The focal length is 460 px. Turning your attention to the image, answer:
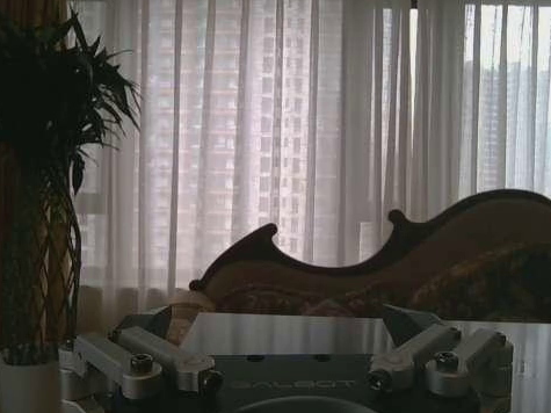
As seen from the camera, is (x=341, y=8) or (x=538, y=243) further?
(x=341, y=8)

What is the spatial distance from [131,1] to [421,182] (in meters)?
1.91

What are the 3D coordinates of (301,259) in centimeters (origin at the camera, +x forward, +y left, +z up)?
(256.3, -13.8, -29.5)

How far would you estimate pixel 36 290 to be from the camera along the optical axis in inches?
87.85

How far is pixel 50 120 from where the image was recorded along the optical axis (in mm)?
1745

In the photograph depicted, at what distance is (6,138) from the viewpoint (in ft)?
5.71

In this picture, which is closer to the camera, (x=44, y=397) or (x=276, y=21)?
(x=44, y=397)

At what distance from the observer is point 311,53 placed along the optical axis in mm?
2567

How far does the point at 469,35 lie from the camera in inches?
103.64

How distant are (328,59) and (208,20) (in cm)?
70.8

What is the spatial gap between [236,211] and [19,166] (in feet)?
3.73

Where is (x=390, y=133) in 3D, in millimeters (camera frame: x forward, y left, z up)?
(2599, -640, 406)

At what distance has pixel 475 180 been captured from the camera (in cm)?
263.3

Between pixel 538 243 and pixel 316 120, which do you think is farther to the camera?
pixel 316 120

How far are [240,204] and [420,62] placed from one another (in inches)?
51.00

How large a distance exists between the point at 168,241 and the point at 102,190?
18.76 inches

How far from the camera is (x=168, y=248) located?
2.53 metres

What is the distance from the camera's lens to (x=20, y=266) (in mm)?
1833

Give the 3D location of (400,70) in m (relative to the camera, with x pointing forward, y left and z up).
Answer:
(2.603, -0.700, 0.765)

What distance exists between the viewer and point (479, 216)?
199.6cm

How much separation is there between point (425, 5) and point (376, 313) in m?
1.83
